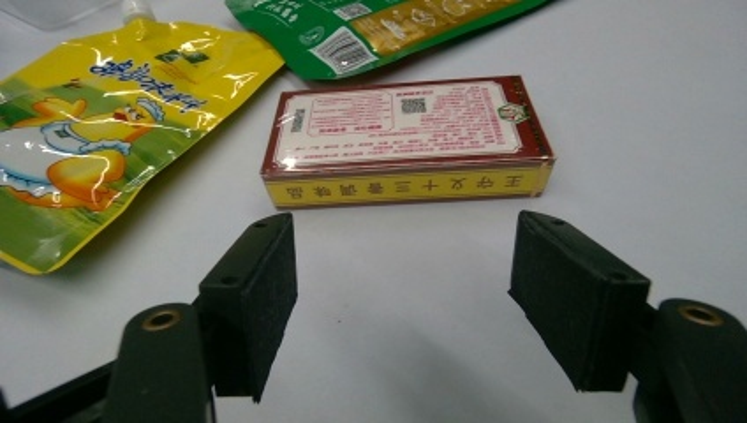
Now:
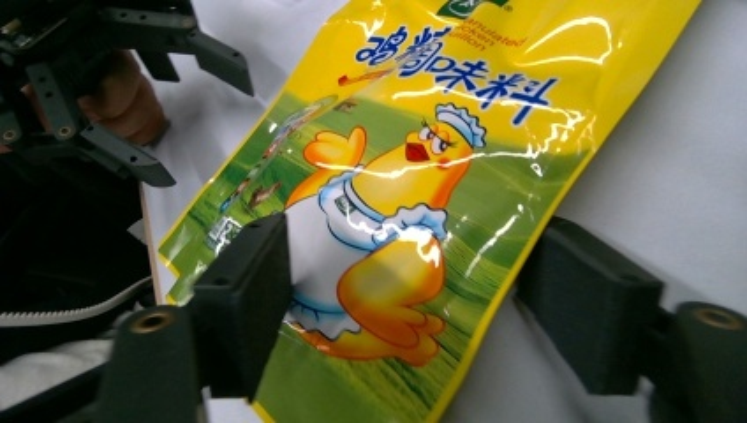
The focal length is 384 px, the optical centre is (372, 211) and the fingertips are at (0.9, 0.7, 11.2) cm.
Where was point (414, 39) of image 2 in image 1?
[137, 68]
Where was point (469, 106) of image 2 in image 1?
[157, 101]
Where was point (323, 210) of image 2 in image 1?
[43, 133]
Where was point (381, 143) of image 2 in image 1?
[96, 109]
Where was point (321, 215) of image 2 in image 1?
[41, 135]
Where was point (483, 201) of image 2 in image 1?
[157, 143]
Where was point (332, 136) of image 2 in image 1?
[59, 100]
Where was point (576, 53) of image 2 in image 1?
[218, 94]
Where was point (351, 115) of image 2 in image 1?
[77, 92]
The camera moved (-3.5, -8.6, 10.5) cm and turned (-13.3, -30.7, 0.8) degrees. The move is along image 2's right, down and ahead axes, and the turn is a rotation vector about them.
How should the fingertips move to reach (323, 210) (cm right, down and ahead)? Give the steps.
Same point in image 1: (43, 133)
Lens distortion: small
Corrected for the turn = (43, 133) rotated by (13.3, 30.7, -0.8) degrees = (294, 67)
Parallax in y = 67 − 210 = -143 px
Pixels from centre = 67 − 211 = -144 px
Depth = (focal length × move down − pixels from centre × move ahead) / parallax = (384 × (-8.6) − (-144) × 10.5) / (-143) = (-3302.4 − (-1512)) / (-143) = -1790.4 / (-143) = 12.5 cm
Right of the camera = (x − centre x) × depth / focal length = (323 − 372) × 12.5 / 384 = -1.6 cm
Down from the camera = (y − centre y) × depth / focal length = (210 − 211) × 12.5 / 384 = 0.0 cm
Offset = (right, down, depth) − fingertips = (-1.6, 0.0, 12.5) − (0.9, 0.7, 11.2) = (-2.5, -0.7, 1.3) cm
If I closed now, would that point be between the fingertips? maybe
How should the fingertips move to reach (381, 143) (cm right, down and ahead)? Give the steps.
Same point in image 1: (96, 109)
Lens distortion: small
Corrected for the turn = (96, 109) rotated by (13.3, 30.7, -0.8) degrees = (327, 38)
Parallax in y = 38 − 143 = -105 px
Pixels from centre = 38 − 211 = -173 px
Depth = (focal length × move down − pixels from centre × move ahead) / parallax = (384 × (-8.6) − (-173) × 10.5) / (-105) = (-3302.4 − (-1816.5)) / (-105) = -1485.9 / (-105) = 14.2 cm
Right of the camera = (x − centre x) × depth / focal length = (381 − 372) × 14.2 / 384 = 0.3 cm
Down from the camera = (y − centre y) × depth / focal length = (143 − 211) × 14.2 / 384 = -2.5 cm
Offset = (right, down, depth) − fingertips = (0.3, -2.5, 14.2) − (0.9, 0.7, 11.2) = (-0.6, -3.2, 3.0) cm
If I closed now, would that point be between the fingertips? no
